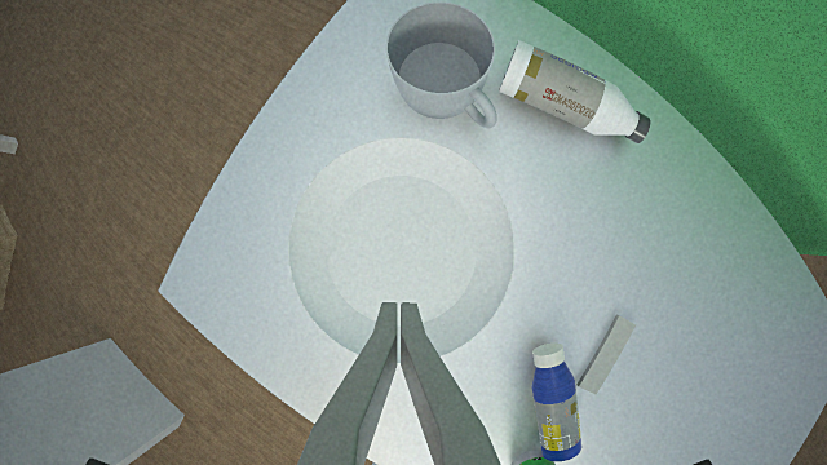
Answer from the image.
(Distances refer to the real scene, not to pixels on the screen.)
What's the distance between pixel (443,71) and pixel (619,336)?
32.5 centimeters.
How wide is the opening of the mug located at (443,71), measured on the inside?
8.7 centimeters.
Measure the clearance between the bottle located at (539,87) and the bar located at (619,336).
17.5 centimeters.
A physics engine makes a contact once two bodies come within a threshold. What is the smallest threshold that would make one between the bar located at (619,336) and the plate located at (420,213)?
12.6 centimeters.
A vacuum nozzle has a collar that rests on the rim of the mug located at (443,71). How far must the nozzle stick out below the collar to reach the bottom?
7.0 centimeters.
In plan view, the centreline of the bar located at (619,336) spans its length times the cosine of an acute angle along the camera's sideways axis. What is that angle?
62 degrees.
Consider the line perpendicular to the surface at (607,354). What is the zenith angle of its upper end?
1 degree.
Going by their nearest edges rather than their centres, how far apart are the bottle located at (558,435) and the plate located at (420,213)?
5.4 centimeters.
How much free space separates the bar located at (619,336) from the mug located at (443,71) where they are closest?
22.9 centimeters.
